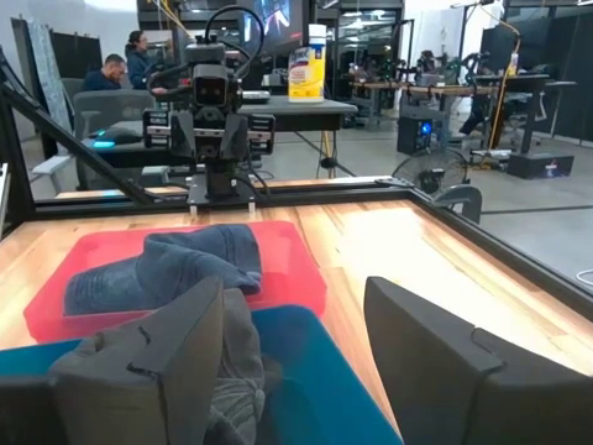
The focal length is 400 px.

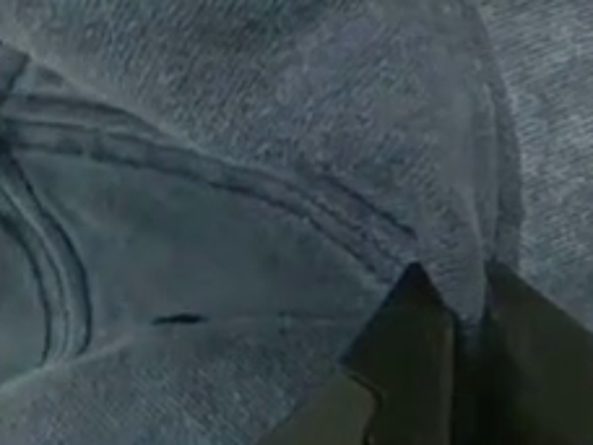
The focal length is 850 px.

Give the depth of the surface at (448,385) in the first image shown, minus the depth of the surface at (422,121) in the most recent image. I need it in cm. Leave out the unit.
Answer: -3.9
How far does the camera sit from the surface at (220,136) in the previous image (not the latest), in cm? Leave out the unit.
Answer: 56.3
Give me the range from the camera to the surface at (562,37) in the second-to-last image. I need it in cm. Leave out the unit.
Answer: 482.7
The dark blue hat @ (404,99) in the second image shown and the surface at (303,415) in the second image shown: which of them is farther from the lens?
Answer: dark blue hat @ (404,99) in the second image shown
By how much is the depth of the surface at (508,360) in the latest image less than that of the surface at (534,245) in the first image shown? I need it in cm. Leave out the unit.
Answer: 259.1
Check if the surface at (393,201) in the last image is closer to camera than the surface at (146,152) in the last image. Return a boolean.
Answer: True
